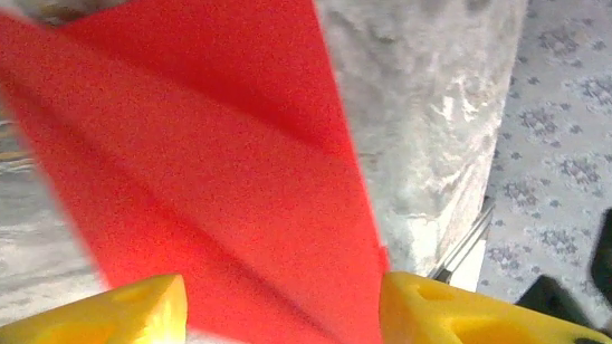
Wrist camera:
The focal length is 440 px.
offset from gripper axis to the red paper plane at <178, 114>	Left by 0.028 metres, up by 0.024 metres.
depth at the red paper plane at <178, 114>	0.120 metres.
